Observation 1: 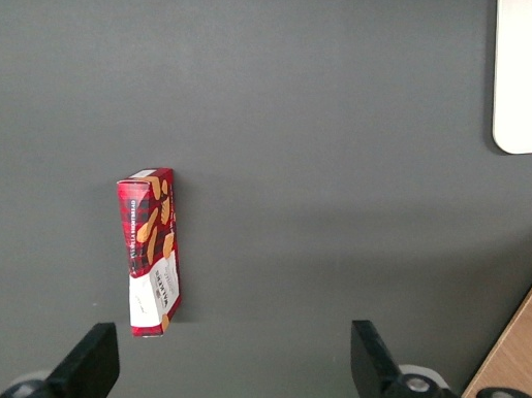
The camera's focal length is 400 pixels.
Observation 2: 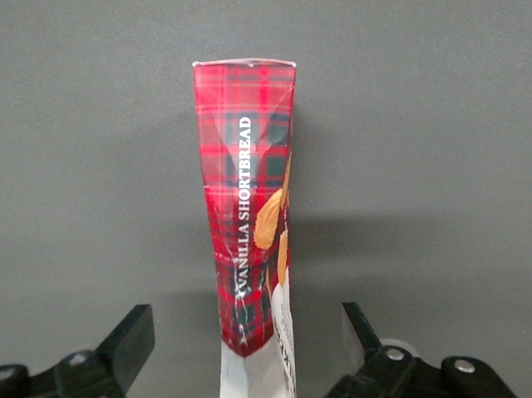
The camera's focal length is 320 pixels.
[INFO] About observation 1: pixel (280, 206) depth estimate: 59.1 centimeters
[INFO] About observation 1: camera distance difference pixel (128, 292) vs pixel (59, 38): 8.6 centimeters
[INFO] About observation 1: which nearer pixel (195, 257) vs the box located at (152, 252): The box located at (152, 252)
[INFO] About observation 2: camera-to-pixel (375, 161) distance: 23.6 centimeters
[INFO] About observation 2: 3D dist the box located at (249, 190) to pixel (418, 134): 16.1 centimeters
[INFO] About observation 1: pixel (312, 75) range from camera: 54.8 centimeters
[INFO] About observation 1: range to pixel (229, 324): 63.7 centimeters
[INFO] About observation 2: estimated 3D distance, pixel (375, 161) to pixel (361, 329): 14.7 centimeters
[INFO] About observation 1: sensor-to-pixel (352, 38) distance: 53.6 centimeters
